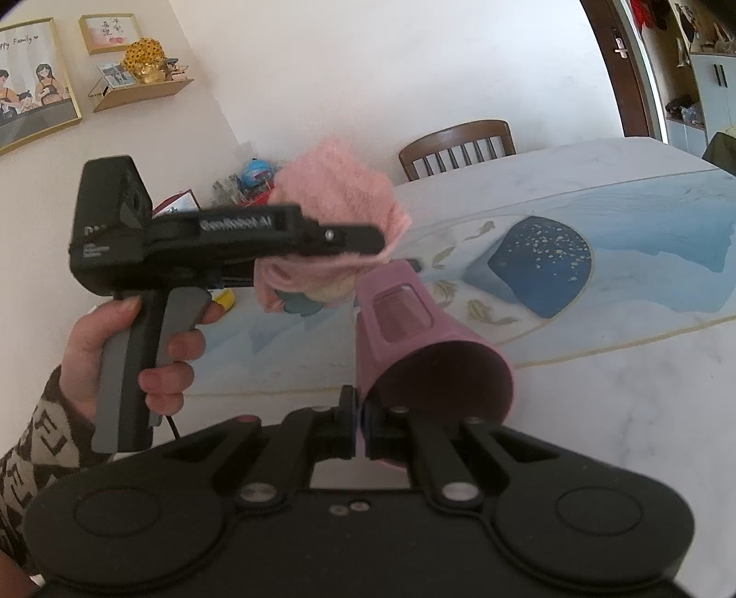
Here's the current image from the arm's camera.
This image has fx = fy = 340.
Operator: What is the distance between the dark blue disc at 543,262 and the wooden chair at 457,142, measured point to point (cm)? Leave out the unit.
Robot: 109.2
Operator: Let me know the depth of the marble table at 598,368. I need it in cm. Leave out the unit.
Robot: 16.5
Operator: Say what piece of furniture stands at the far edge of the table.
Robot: A brown chair
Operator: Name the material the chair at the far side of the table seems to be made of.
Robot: Wood
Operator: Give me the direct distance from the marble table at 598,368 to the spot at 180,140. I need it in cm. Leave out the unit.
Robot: 144.9
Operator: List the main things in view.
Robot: Pink container, fluffy pink cloth, table, chair, handheld gripper, wall shelf, framed pictures
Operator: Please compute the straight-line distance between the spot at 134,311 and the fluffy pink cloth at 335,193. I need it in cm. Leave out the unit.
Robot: 14.2
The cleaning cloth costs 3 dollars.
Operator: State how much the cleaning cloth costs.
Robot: The cleaning cloth costs 3 dollars.
